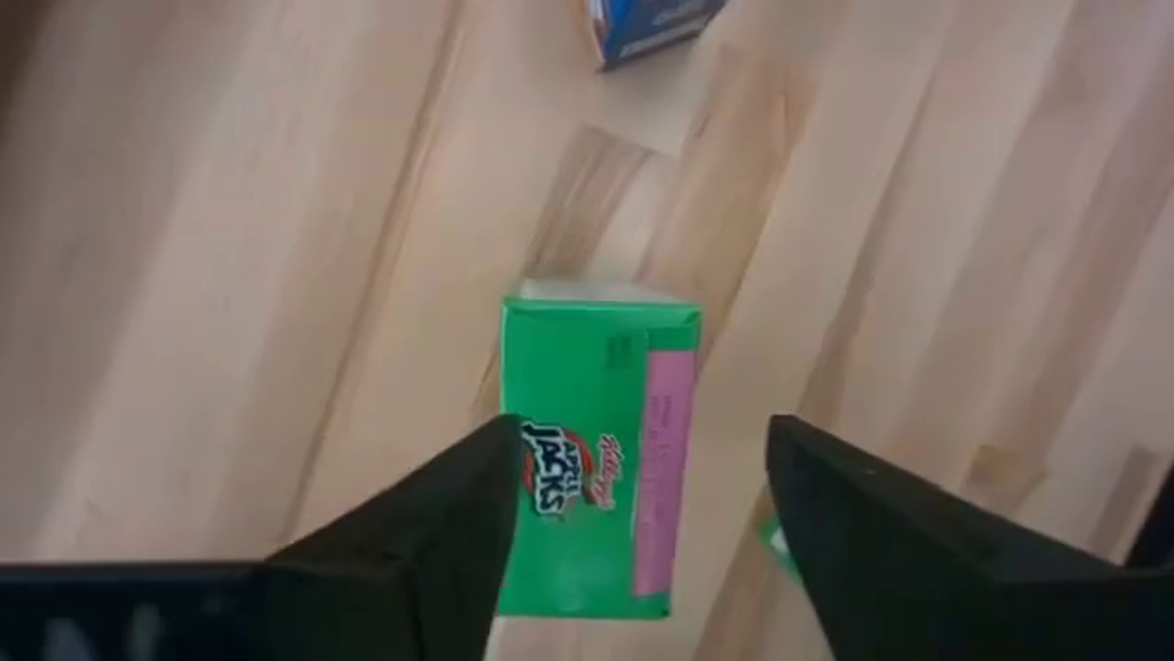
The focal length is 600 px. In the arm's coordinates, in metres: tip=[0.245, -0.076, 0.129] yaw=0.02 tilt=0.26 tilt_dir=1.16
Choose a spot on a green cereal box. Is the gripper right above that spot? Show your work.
Green cereal box: at (597, 338)
Going straight down, the gripper lands at: (627, 412)
Offset right in the picture ≈ -0.007 m
Offset up in the picture ≈ 0.016 m
Picture right, in the arm's axes = (cos(yaw), sin(yaw)) = (cos(0.02), sin(0.02)) = (1.000, 0.020)
Picture up, in the arm's axes = (-sin(yaw), cos(yaw)) = (-0.020, 1.000)
Move = offset right · picture right + offset up · picture up = -0.007 · (1.000, 0.020) + 0.016 · (-0.020, 1.000) = (-0.007, 0.016) m
Target = tip + move = (0.245, -0.076) + (-0.007, 0.016) = (0.238, -0.060) m
Distance to move = √((-0.007)² + 0.016²) = 0.017 m
Lined up (within 0.02 m)? 0.017 < 0.02, so yes
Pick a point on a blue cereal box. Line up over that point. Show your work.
Blue cereal box: at (626, 35)
Going straight down, the gripper lands at: (627, 412)
Offset right in the picture ≈ 0.012 m
Offset up in the picture ≈ 0.109 m
Picture right, in the arm's axes = (cos(yaw), sin(yaw)) = (cos(0.02), sin(0.02)) = (1.000, 0.020)
Picture up, in the arm's axes = (-sin(yaw), cos(yaw)) = (-0.020, 1.000)
Move = offset right · picture right + offset up · picture up = 0.012 · (1.000, 0.020) + 0.109 · (-0.020, 1.000) = (0.010, 0.109) m
Target = tip + move = (0.245, -0.076) + (0.010, 0.109) = (0.255, 0.033) m
Distance to move = √(0.010² + 0.109²) = 0.109 m
Already lined up (within 0.02 m)? 0.109 ≥ 0.02, so no
